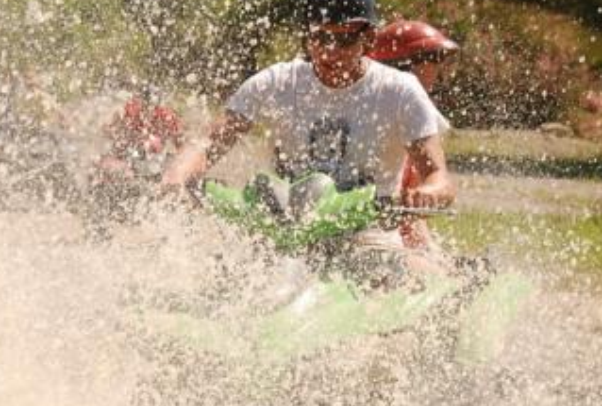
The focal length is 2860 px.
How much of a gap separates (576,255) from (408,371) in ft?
48.4

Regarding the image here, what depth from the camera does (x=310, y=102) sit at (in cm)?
1037

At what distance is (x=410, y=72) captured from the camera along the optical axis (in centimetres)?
1114

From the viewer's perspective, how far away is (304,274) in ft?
27.6

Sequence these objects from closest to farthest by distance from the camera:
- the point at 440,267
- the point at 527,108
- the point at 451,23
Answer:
the point at 440,267 → the point at 451,23 → the point at 527,108

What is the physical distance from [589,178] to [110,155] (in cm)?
978

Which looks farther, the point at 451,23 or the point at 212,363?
the point at 451,23

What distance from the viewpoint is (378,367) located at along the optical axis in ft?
27.5

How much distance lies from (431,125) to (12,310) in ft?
5.62

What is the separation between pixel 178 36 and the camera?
130 feet

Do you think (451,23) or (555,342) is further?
(451,23)

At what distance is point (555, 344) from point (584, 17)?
1264 centimetres

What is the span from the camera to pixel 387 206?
8567 mm

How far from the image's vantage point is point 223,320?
814cm

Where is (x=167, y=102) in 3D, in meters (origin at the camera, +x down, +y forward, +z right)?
(-1.08, 31.00, -1.45)

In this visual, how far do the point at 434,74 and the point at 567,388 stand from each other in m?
2.48

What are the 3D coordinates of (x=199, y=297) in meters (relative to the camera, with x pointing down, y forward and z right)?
(0.28, 8.41, -0.30)

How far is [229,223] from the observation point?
8655 mm

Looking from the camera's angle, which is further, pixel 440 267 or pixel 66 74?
pixel 66 74

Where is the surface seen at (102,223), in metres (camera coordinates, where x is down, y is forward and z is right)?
(0.13, 17.83, -1.23)

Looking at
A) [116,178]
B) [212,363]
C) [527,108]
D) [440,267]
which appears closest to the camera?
[212,363]

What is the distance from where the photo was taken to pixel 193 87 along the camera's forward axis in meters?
37.3

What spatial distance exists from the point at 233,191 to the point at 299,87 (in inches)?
75.0
